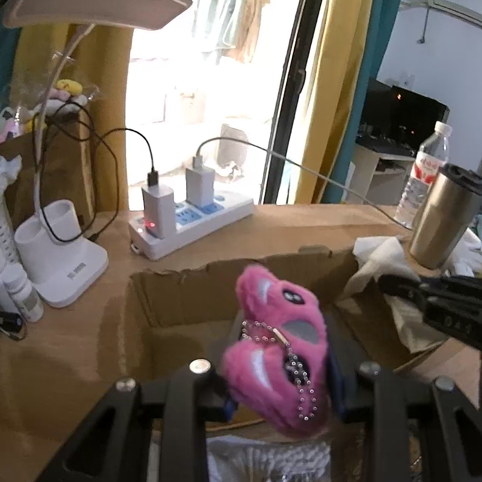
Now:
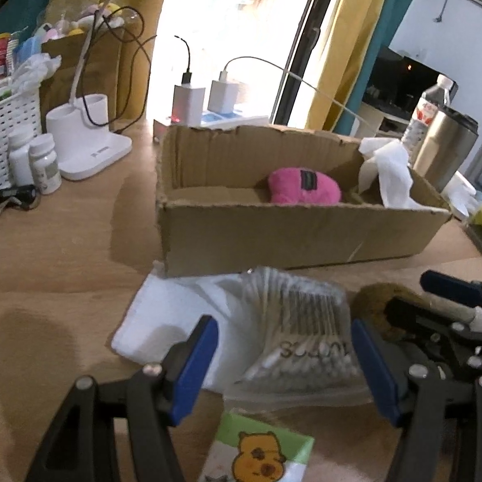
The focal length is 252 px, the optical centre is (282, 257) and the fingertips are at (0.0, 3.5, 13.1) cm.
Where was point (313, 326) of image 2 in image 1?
out of view
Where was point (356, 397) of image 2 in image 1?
out of view
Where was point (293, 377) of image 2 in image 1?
out of view
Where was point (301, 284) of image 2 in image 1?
[283, 464]
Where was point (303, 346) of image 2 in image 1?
out of view
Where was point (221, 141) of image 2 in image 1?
[192, 282]
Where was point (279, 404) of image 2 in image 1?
out of view
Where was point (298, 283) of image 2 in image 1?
[280, 464]
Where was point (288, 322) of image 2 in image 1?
out of view
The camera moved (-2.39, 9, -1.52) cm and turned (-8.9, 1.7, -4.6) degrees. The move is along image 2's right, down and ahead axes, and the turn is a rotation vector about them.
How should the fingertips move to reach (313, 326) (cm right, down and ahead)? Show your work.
Match in image 1: out of view, so can't triangulate
Depth ≈ 12.9 cm
Right of the camera = (x - centre x) · depth / focal length = (313 - 282) · 12.9 / 252 = 1.6 cm
Down from the camera = (y - centre y) · depth / focal length = (326 - 257) · 12.9 / 252 = 3.5 cm
Offset = (right, down, depth) - fingertips = (1.6, 3.5, 12.9) - (0.0, 3.5, 13.1) = (1.6, 0.0, -0.2) cm
Between the fingers? yes
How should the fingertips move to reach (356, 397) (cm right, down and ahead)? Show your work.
Match in image 1: out of view, so can't triangulate
Depth ≈ 12.7 cm
Right of the camera ≈ 4.4 cm
Down from the camera ≈ 8.2 cm
Offset = (right, down, depth) - fingertips = (4.4, 8.2, 12.7) - (0.0, 3.5, 13.1) = (4.4, 4.7, -0.4) cm
Between the fingers? no
